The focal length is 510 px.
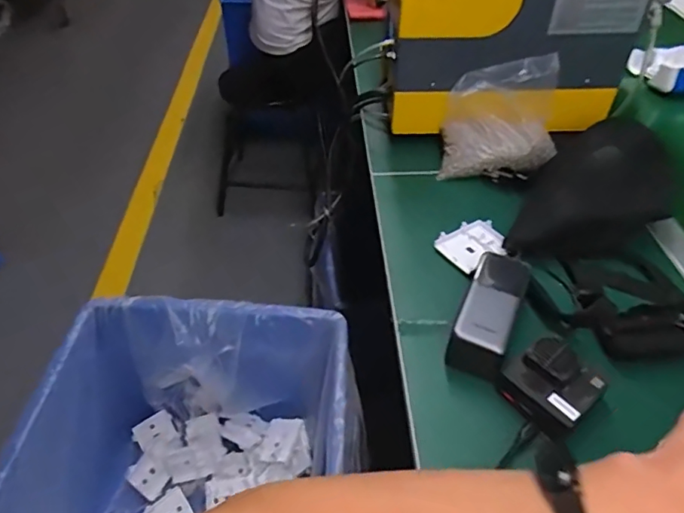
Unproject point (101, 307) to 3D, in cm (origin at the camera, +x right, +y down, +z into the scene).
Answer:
(-36.6, 7.7, 77.1)

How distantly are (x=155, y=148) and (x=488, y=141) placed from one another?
5.424 feet

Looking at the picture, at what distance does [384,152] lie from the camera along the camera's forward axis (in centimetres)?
81.9

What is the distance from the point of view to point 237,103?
147.2 cm

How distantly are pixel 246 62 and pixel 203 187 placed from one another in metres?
0.43

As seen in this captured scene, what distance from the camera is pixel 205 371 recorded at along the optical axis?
771mm

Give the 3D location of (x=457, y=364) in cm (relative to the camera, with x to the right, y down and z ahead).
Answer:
(11.7, 10.9, 54.5)

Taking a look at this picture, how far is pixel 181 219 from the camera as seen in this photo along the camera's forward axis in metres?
1.64

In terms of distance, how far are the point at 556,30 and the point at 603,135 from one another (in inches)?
6.47

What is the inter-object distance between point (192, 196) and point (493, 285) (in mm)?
1270

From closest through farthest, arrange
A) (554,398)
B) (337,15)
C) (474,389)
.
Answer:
1. (554,398)
2. (474,389)
3. (337,15)

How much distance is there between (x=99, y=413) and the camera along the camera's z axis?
0.85m

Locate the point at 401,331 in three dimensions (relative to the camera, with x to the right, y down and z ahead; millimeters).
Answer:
(64, 80, 570)

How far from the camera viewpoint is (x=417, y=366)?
1.823ft

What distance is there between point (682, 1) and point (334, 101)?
870 mm

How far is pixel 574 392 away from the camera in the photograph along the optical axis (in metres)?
0.48

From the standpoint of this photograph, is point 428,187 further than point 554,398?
Yes

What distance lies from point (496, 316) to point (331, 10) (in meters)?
1.03

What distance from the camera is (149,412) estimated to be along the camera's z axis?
882mm

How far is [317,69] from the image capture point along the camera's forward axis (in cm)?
138.3

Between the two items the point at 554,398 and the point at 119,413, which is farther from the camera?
the point at 119,413

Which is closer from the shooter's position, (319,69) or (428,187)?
(428,187)

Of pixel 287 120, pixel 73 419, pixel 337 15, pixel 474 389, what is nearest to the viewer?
pixel 474 389
